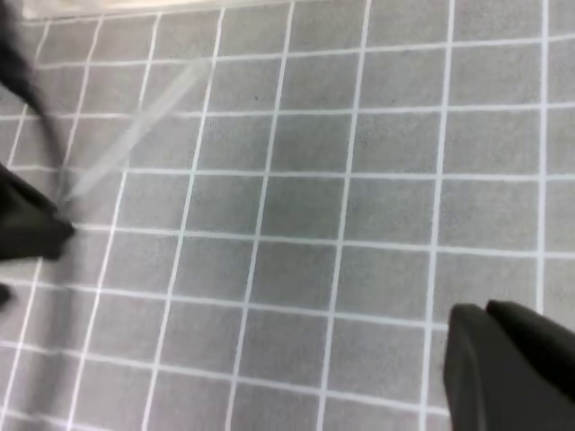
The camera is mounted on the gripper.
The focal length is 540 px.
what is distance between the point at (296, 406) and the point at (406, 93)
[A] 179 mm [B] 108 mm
[A]

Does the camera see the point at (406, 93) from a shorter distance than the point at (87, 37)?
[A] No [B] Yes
[B]

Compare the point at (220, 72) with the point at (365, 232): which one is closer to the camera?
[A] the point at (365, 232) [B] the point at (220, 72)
[A]

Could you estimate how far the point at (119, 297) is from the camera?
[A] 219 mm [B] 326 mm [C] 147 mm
[B]

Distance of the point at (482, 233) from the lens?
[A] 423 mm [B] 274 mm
[B]

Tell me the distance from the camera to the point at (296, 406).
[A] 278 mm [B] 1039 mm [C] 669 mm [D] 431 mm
[A]

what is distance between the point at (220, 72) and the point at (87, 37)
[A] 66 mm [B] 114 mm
[B]

